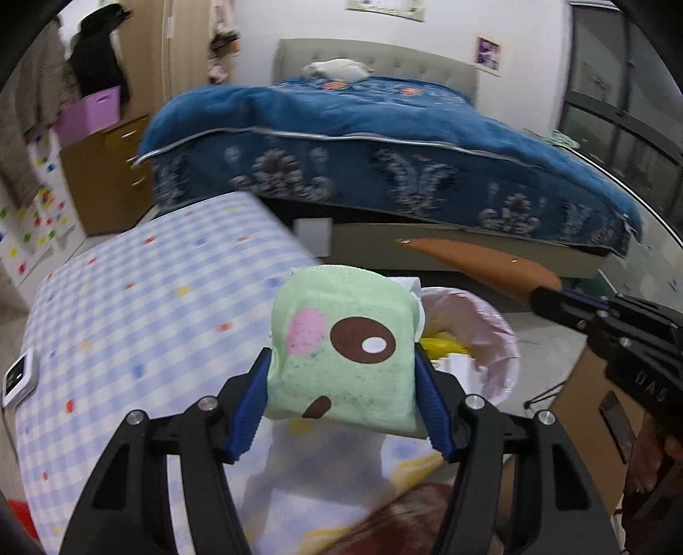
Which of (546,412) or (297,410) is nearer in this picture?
(546,412)

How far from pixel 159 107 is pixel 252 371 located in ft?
5.376

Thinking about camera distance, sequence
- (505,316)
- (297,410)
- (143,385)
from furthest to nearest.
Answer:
(505,316), (143,385), (297,410)

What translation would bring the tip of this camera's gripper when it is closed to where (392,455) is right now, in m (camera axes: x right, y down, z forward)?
(0.035, 0.078, 0.020)

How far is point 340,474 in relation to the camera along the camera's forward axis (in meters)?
0.139

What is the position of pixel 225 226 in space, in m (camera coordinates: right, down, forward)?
(-0.162, -0.088, 0.338)

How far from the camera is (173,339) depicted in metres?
0.201

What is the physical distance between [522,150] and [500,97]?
2417 millimetres

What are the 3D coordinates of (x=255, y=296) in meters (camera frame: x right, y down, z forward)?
(-0.083, 0.007, 0.248)

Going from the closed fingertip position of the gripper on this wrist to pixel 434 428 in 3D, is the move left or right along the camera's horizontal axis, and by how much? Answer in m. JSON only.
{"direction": "right", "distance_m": 0.031}

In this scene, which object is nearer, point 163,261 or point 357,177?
point 163,261

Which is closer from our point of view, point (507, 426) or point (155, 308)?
point (507, 426)

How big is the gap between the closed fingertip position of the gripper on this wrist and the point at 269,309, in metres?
0.126

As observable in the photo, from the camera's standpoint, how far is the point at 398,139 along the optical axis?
0.448 meters

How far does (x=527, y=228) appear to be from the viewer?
1.989 ft

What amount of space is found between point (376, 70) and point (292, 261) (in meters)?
2.320

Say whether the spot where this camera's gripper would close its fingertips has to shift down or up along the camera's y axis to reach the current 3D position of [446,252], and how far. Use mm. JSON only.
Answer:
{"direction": "up", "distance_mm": 62}

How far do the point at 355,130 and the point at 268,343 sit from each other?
42.0 cm

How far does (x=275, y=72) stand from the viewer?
66.28 inches

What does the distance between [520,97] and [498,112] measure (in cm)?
34.6

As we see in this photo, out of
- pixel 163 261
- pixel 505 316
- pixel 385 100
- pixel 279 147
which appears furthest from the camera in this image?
pixel 505 316

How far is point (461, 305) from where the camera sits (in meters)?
0.495

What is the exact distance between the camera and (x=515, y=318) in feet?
2.694

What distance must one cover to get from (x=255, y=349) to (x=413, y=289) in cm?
13.6

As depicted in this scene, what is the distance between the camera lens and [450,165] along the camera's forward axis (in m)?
0.489

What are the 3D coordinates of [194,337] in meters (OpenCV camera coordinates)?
(-0.130, 0.043, 0.206)

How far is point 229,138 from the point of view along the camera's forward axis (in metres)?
0.431
